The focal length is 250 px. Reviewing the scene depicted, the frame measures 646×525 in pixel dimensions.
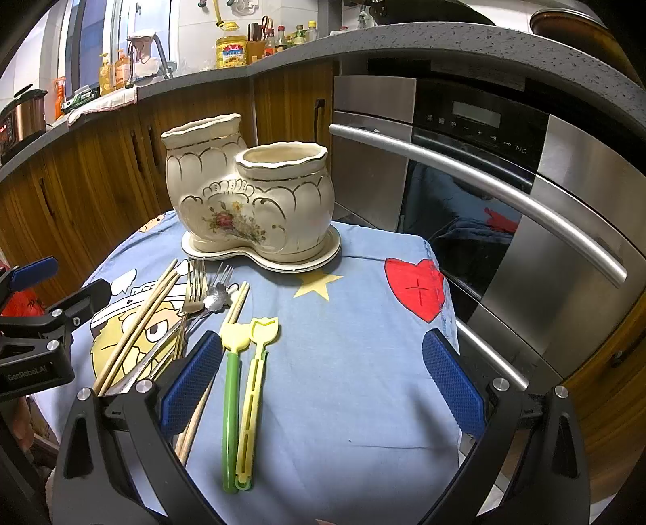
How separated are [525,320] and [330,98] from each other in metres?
0.527

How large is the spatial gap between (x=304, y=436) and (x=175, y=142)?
251 mm

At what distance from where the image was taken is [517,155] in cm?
20.1

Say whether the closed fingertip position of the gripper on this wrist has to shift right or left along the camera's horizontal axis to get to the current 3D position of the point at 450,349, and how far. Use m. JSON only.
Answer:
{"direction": "right", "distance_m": 0.052}

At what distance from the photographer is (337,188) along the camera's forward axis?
0.538 m

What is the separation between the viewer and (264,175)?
0.588 feet

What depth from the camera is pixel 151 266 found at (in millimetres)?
261

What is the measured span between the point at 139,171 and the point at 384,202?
782mm

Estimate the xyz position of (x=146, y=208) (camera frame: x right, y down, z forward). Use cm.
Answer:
(-62.1, -20.2, 71.7)

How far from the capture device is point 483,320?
31.8 centimetres

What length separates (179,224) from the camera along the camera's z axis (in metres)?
0.321

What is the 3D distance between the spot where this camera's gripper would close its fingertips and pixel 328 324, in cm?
7.9

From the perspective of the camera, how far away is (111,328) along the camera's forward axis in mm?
188

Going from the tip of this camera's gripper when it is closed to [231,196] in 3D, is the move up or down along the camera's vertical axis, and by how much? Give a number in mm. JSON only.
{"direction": "up", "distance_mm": 97}

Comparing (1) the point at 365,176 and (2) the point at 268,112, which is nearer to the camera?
(1) the point at 365,176

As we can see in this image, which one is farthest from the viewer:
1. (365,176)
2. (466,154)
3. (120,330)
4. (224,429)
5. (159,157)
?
(159,157)

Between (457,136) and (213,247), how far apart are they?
332 millimetres

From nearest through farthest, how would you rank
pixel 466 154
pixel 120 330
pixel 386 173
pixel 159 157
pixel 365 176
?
pixel 120 330
pixel 466 154
pixel 386 173
pixel 365 176
pixel 159 157

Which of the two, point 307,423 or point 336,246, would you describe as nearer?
point 307,423

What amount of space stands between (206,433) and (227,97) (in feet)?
2.994

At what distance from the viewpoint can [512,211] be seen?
24.4cm

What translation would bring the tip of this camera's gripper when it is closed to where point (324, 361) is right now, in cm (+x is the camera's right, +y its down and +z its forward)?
(0.3, 3.7, 5.0)

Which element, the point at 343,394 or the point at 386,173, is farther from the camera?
the point at 386,173

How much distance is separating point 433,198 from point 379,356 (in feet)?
0.977

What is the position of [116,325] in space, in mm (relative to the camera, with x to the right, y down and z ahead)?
(-216, 64, 192)

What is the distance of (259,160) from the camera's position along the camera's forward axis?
0.734 feet

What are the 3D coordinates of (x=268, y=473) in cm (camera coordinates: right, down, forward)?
(-3.2, 13.0, 11.1)
